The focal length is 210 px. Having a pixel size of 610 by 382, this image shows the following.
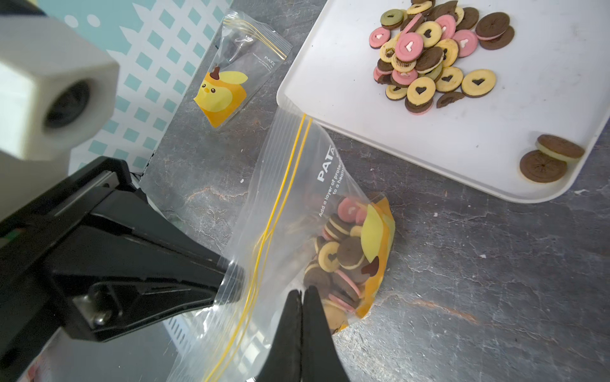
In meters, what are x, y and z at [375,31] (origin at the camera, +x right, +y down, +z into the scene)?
(0.118, -0.222, 0.332)

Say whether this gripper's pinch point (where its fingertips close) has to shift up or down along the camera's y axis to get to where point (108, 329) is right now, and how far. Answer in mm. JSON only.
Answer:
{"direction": "down", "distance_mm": 23}

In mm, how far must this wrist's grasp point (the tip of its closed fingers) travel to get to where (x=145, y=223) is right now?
86

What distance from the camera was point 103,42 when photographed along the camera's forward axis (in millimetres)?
491

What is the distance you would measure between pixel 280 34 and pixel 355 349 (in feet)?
1.743

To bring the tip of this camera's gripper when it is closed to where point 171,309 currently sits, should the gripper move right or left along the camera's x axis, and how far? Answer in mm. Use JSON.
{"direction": "left", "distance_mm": 72}

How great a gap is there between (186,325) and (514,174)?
19.49 inches

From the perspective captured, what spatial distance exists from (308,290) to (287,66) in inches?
16.66

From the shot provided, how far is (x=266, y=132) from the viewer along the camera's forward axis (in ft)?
1.310

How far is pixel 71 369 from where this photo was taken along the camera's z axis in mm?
484

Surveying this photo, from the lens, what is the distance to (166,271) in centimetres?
10.7

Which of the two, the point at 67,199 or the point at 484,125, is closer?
the point at 67,199

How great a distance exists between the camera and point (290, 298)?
8.6 cm

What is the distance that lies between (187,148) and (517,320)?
58.8 cm

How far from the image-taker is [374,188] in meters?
0.280

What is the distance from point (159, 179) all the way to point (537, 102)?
2.210 feet

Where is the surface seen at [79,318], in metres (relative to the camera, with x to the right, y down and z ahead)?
(-0.108, 0.061, 0.104)

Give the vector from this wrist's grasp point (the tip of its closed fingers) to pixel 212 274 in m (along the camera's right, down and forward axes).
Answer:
(-0.048, -0.005, 0.022)

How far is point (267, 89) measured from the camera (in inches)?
17.00

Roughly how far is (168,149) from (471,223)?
2.029ft

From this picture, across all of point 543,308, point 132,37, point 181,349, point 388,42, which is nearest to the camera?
point 543,308

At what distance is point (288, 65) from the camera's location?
1.385ft

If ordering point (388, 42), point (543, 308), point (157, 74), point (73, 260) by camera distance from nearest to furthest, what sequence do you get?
point (73, 260) → point (543, 308) → point (388, 42) → point (157, 74)

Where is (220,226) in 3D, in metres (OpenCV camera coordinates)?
(-0.144, 0.071, 0.389)

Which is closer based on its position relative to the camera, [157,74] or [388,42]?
[388,42]

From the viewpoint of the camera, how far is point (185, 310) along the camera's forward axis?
12.2 cm

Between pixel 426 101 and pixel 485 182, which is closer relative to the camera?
pixel 485 182
